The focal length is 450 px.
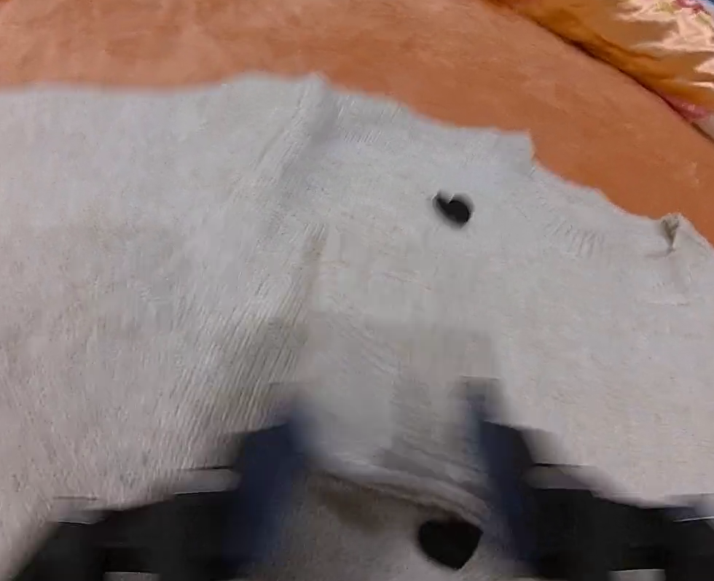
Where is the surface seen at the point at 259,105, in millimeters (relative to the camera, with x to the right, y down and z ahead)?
(-43, -79, 181)

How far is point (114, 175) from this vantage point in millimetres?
149

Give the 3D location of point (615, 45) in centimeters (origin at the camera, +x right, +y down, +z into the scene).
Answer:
(37.0, -35.6, 50.5)

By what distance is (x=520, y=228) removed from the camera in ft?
0.651

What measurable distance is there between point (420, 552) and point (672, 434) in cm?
12.7

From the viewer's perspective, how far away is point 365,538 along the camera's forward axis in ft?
0.349

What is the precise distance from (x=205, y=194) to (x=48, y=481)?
10.9 cm

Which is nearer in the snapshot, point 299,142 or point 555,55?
point 299,142

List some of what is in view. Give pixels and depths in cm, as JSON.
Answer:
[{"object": "orange bed", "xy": [240, 4], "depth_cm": 29.7}]

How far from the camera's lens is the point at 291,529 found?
0.339 feet

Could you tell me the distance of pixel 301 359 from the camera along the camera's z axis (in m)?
0.132

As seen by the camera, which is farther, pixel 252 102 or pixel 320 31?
pixel 320 31

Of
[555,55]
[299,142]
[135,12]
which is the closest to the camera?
[299,142]

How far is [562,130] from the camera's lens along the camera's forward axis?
1.017ft

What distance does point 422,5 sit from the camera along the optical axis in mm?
411

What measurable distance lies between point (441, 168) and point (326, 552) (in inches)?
6.63

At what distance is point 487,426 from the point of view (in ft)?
0.337

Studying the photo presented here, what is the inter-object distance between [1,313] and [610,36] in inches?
28.30
